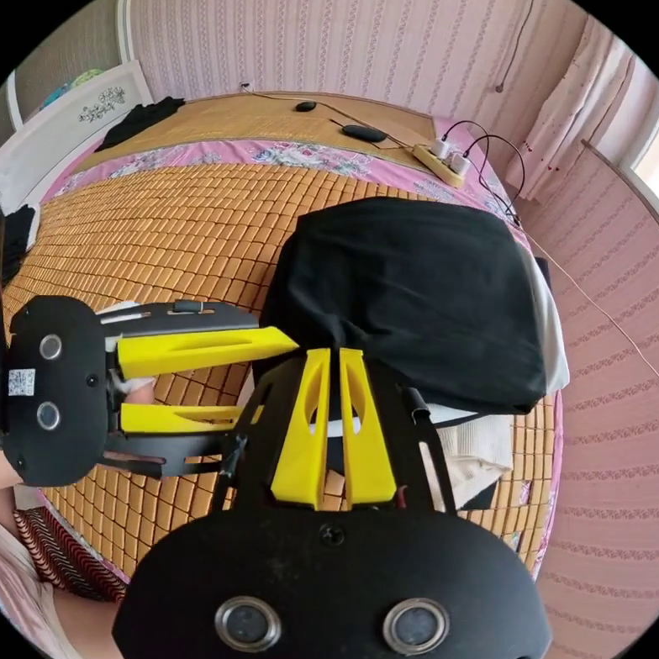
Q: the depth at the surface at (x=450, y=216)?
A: 24.1 cm
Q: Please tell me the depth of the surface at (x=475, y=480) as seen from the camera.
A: 20.5 cm
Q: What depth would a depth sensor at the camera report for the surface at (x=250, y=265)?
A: 37.6 cm
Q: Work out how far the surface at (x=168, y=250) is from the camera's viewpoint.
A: 39.2 cm
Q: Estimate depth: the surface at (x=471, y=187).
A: 59.9 cm
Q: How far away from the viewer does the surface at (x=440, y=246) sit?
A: 22.5 cm
